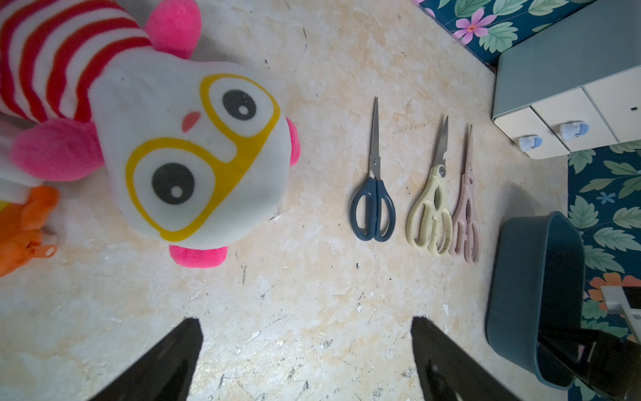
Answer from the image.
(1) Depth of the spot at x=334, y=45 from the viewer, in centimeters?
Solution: around 26.4 cm
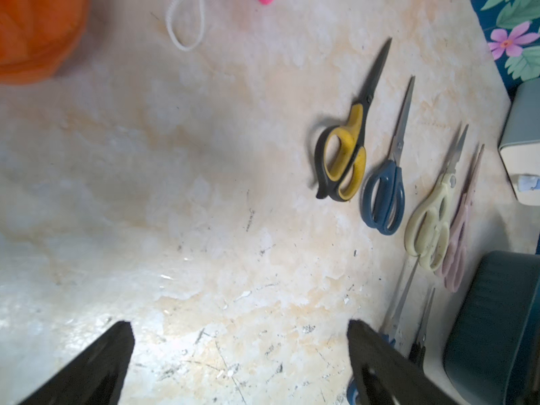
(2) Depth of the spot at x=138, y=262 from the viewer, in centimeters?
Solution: around 12.9 cm
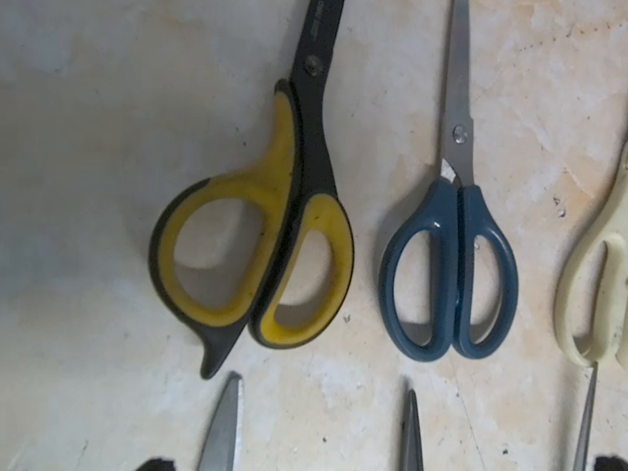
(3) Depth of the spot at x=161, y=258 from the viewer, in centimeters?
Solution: around 14.3 cm
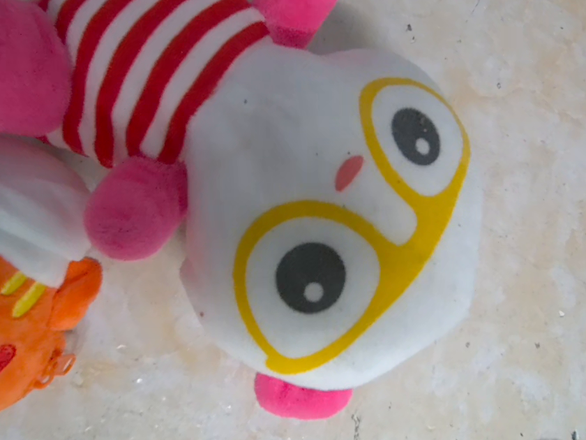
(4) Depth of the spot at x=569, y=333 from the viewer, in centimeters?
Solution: around 25.6 cm
